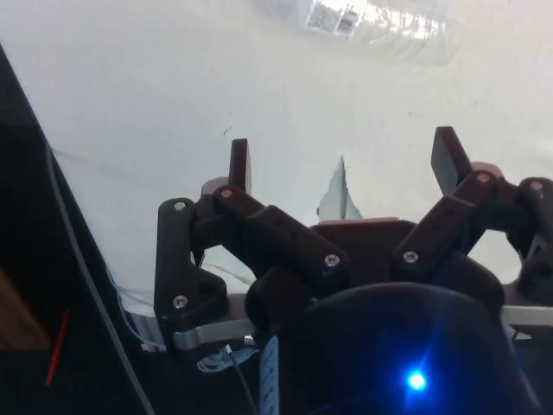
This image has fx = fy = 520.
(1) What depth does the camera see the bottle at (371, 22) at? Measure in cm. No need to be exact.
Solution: Roughly 56 cm.
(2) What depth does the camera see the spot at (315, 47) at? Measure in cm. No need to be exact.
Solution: Roughly 58 cm.
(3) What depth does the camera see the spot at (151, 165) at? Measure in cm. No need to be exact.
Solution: Roughly 70 cm.
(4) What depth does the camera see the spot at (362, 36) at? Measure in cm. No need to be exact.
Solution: Roughly 57 cm.
